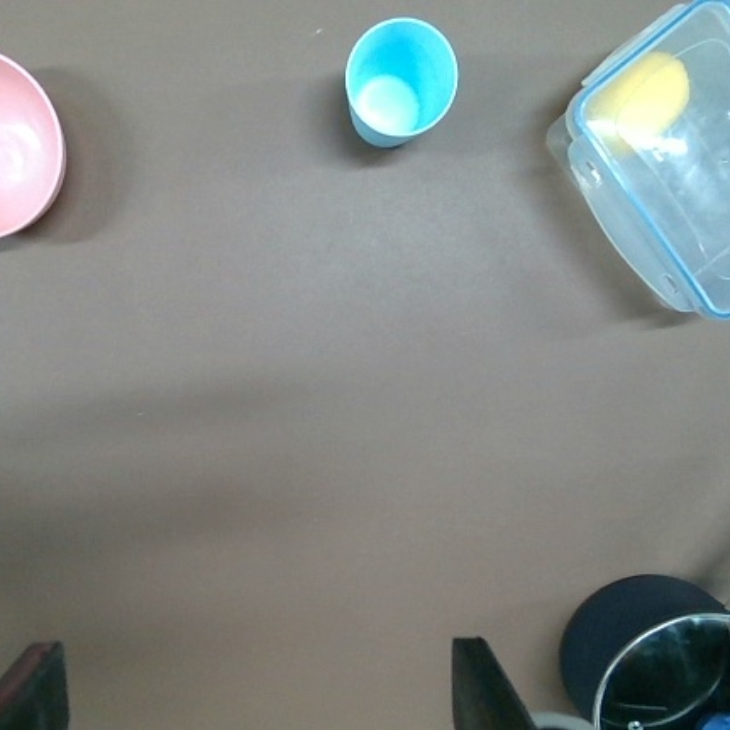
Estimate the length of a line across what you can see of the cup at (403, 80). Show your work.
True size ≈ 8.3 cm
Endpoints: (348, 91), (456, 71)
Size in pixels = √((456 − 348)² + (91 − 71)²) = 110 px
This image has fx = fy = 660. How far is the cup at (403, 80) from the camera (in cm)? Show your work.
Distance from the camera = focal length × true size / size in pixels = 660 × 8.3 / 110 = 49.8 cm
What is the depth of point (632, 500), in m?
0.58
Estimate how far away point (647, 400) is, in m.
0.56
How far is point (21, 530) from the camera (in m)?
0.58
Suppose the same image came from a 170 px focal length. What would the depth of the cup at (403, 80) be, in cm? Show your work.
Distance from the camera = focal length × true size / size in pixels = 170 × 8.3 / 110 = 12.8 cm
